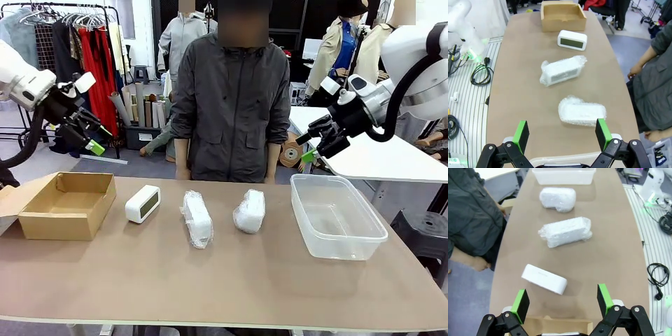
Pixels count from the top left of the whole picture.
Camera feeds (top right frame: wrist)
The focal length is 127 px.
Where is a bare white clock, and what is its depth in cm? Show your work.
Location: (572, 40)
Edge pixels: (557, 37), (586, 43)
Span in pixels = √((586 - 557)² + (43 - 37)²) = 30 px
Physical span ≈ 13.8 cm
Depth = focal length · physical span / span in pixels = 127 · 13.8 / 30 = 58.4 cm
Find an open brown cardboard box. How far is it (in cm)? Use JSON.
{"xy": [563, 15], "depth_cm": 75.1}
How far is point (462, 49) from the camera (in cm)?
66.2
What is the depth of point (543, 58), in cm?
57.7
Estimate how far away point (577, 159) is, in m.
0.33
